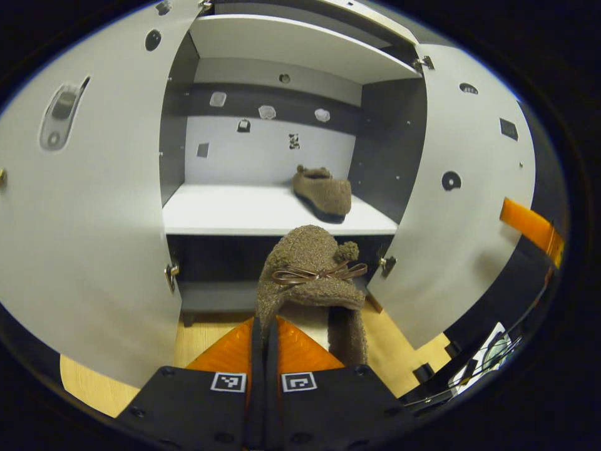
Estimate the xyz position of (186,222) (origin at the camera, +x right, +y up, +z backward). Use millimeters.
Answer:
(-183, 7, -287)

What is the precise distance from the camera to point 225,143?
1.495ft

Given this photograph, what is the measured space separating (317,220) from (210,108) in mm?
410

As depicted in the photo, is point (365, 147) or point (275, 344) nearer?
point (275, 344)

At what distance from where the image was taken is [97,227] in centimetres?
9.4

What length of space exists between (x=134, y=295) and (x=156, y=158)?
8.11 inches

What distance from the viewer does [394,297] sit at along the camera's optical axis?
0.41m

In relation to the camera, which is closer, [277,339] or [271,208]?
[277,339]

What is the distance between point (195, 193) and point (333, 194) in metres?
0.31

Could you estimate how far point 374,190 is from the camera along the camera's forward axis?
0.53 metres

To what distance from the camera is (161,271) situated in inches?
9.88

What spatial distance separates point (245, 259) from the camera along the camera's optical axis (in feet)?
1.73

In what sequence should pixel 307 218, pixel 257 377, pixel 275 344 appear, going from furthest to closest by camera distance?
1. pixel 307 218
2. pixel 275 344
3. pixel 257 377

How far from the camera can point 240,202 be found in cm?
41.0

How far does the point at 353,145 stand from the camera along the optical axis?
579mm

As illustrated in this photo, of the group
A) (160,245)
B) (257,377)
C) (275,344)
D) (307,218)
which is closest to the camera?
(257,377)

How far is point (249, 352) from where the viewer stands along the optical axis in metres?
0.08

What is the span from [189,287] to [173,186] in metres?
0.27

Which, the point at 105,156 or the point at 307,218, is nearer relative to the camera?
the point at 105,156

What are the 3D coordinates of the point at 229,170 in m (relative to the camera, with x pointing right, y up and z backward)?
(-0.189, 0.172, -0.502)

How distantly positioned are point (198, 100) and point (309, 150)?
0.34m

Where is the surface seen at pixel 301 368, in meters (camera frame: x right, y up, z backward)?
(0.004, -0.075, -0.071)

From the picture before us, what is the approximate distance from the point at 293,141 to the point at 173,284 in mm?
499
